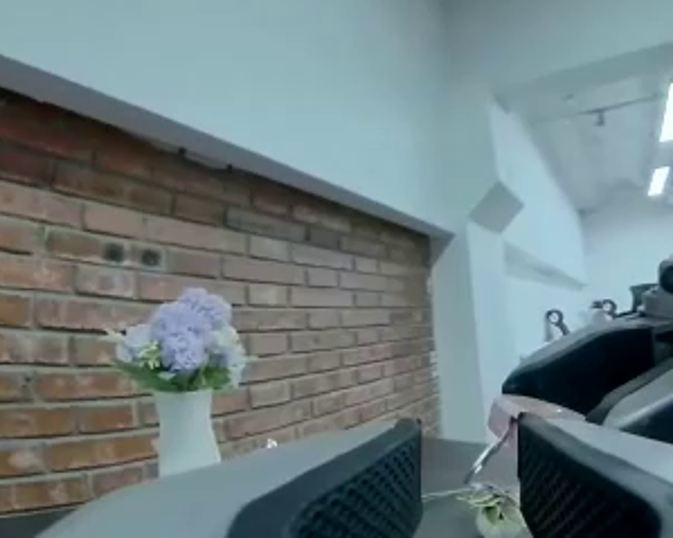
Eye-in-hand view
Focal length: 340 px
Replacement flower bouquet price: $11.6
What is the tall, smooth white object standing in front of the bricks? It is a white vase.
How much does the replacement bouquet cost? $11.6
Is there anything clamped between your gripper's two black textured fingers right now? No, the gap between my two fingers looks open, with nothing clearly clamped in it.
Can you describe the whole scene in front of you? My open gripper fingers are at the bottom of the view, and a white vase of pale purple flowers with green leaves stands on the left in front of a brick wall. The walls above and beyond are white, and other dark and grey equipment is visible on the right. Bright lights hang from the ceiling at the upper right.
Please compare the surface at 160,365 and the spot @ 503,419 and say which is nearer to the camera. the spot @ 503,419
